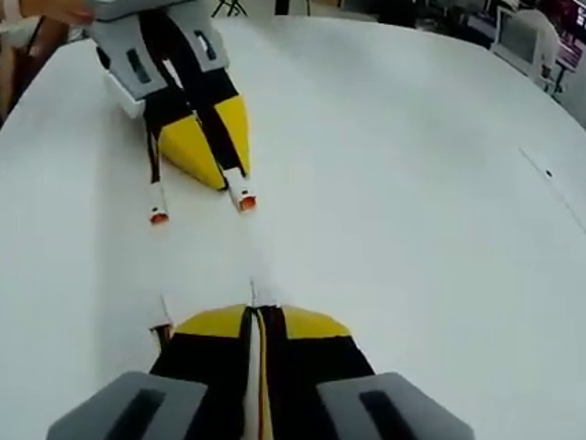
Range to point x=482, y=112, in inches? about 12.6 inches
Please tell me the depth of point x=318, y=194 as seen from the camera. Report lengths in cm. about 18.2 centimetres
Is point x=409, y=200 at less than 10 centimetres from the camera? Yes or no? no
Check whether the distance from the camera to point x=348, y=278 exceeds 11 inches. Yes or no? no
